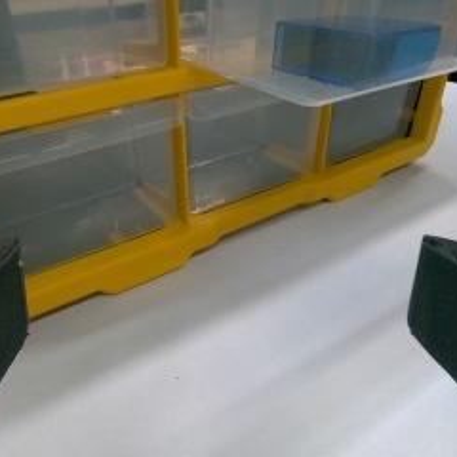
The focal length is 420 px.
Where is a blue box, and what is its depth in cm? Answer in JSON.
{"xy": [360, 52], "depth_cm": 15.8}
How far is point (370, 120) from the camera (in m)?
0.329
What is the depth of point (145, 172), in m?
0.238
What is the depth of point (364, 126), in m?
0.328
